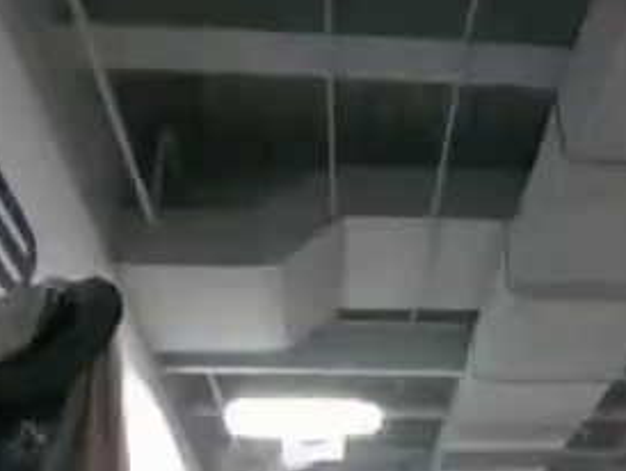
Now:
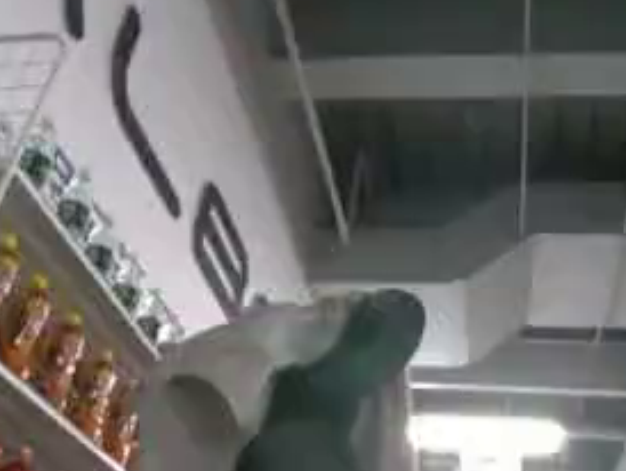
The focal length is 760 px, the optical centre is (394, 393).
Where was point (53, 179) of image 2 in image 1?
out of view
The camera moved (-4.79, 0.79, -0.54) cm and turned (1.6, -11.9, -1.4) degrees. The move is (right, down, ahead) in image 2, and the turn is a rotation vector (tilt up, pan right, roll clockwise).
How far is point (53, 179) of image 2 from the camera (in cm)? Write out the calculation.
In image 1: out of view, so can't triangulate
Depth ≈ 60.7 cm
